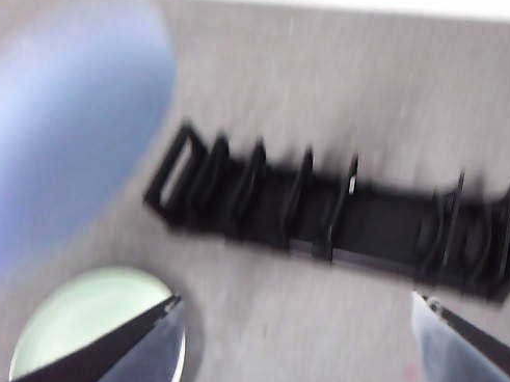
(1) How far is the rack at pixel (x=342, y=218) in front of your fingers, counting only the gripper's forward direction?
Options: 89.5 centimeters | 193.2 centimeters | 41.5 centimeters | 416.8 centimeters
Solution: 41.5 centimeters
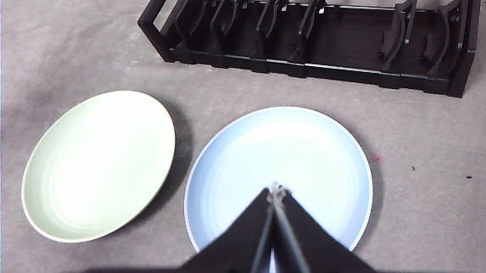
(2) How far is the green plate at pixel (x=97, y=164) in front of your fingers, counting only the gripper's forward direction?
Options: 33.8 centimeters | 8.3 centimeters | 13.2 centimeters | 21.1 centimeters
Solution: 33.8 centimeters
